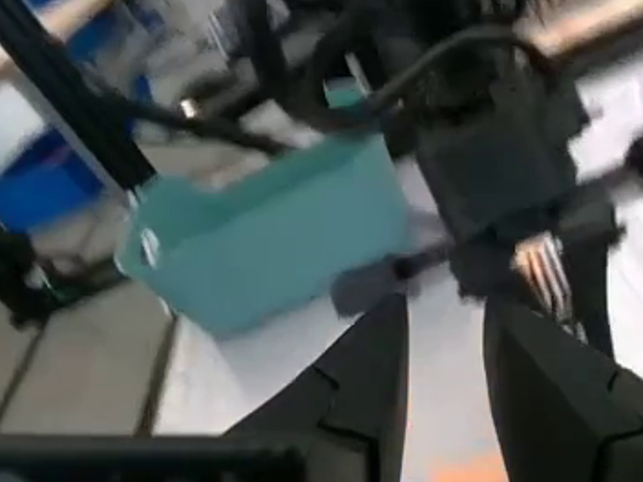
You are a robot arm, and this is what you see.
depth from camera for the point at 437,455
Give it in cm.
39.8 cm.
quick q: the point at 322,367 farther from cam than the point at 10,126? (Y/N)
N
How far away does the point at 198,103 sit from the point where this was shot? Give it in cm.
Roughly 101.6 cm from the viewpoint.
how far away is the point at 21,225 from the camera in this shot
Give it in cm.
Roughly 252.5 cm from the viewpoint.
